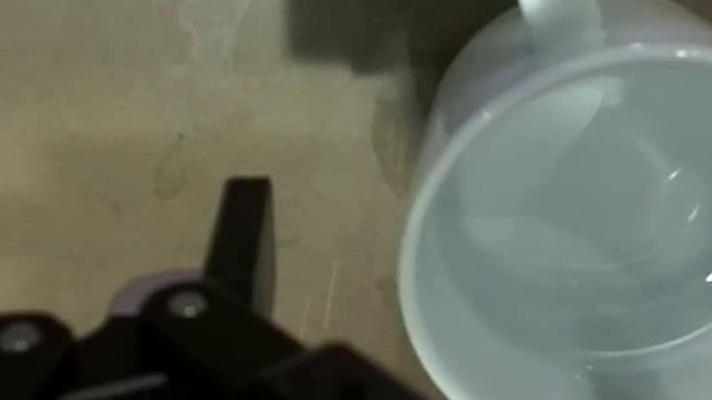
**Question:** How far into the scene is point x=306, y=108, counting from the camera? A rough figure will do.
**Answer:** Estimated at 10 in.

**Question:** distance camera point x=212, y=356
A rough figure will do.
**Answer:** Somewhere near 4 in.

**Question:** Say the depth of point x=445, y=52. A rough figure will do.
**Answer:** I'd say 9 in.

